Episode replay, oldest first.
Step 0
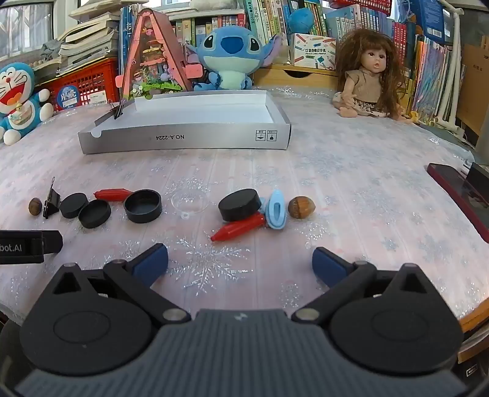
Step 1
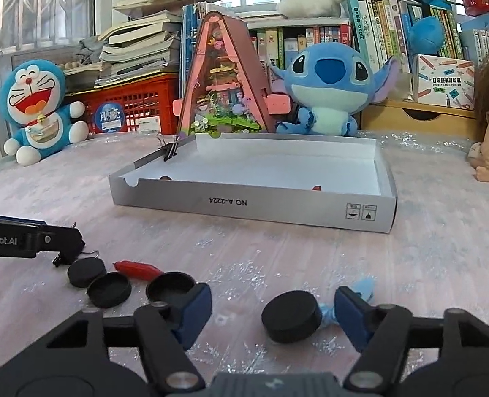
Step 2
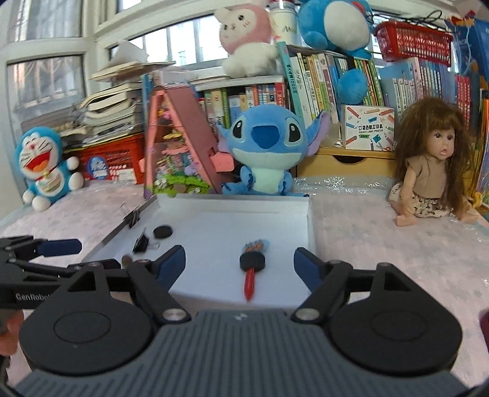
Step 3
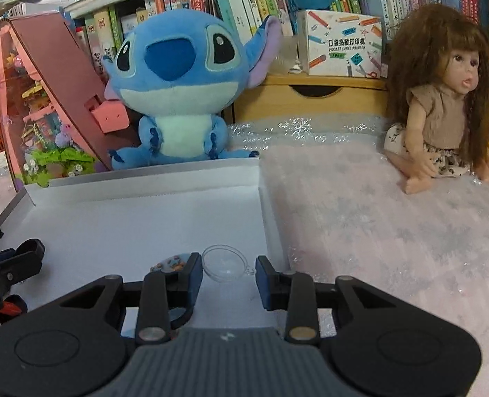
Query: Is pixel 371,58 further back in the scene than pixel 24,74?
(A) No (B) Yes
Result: B
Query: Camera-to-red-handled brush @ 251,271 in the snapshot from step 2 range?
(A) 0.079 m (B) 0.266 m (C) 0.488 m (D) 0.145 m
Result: B
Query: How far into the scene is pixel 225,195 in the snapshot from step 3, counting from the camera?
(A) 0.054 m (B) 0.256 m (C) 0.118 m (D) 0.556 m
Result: B
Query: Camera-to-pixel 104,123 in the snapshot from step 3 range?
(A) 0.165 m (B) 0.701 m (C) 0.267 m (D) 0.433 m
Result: C
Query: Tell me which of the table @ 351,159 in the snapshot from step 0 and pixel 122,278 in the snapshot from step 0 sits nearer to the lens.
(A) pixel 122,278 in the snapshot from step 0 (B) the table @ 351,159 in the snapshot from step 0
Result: A
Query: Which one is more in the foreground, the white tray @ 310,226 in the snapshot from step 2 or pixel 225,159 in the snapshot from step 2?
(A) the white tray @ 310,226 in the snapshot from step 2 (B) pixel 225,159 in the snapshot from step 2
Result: A
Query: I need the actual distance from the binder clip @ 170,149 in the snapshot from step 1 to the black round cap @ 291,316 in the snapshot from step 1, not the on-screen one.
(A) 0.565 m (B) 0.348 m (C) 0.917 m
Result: B
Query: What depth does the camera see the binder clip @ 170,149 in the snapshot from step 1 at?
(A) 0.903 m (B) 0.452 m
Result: B
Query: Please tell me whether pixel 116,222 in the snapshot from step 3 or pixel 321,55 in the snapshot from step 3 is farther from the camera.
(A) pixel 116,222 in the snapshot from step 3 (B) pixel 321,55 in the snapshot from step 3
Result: B
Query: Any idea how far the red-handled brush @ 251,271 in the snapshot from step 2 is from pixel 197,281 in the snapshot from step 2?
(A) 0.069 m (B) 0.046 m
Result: A
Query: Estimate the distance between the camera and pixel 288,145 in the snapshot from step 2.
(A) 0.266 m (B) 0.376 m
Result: B
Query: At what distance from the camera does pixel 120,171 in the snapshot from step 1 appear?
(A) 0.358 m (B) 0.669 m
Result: A
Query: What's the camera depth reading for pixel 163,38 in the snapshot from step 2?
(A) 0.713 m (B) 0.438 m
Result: A
